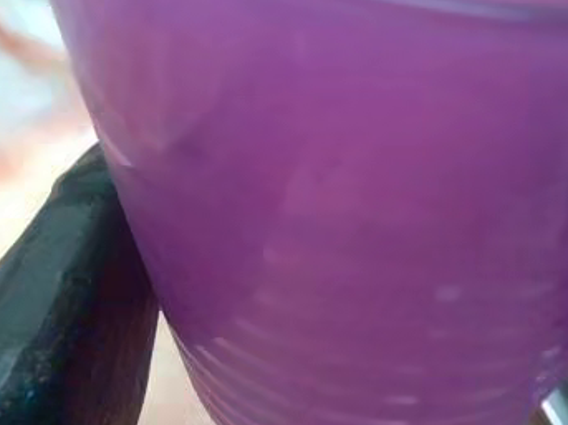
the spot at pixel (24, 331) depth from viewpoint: 6 cm
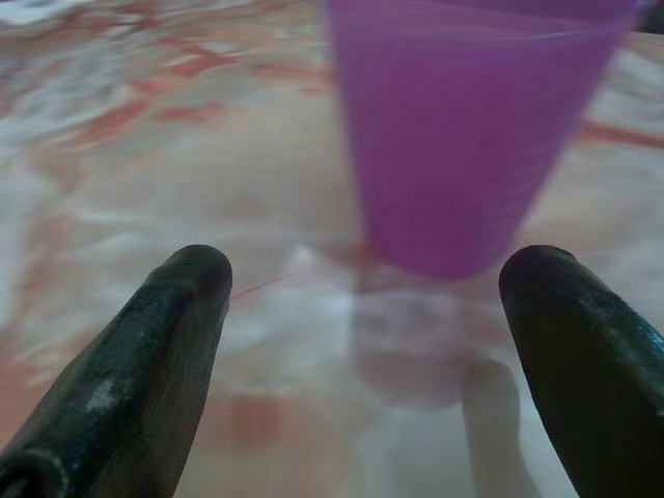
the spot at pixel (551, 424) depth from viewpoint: 8 cm
